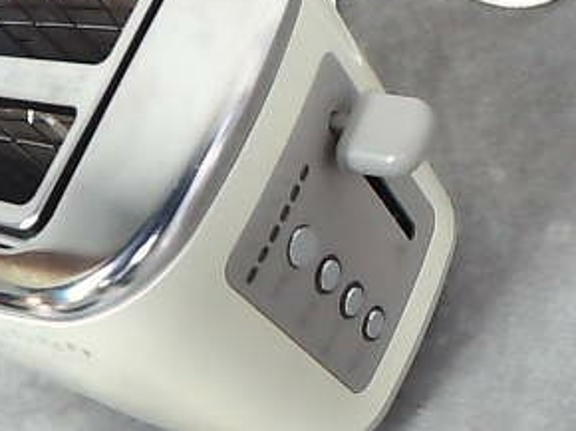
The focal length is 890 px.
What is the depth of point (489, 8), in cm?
46.4
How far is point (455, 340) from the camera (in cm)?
39.7
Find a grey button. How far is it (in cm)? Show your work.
Location: (384, 132)
Edge pixels: (342, 128), (428, 143)
Size in pixels = √((428 - 342)² + (143 - 128)²) = 87 px
True size ≈ 2.9 cm
Depth = focal length × true size / size in pixels = 890 × 2.9 / 87 = 29.7 cm
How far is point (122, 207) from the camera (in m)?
0.258
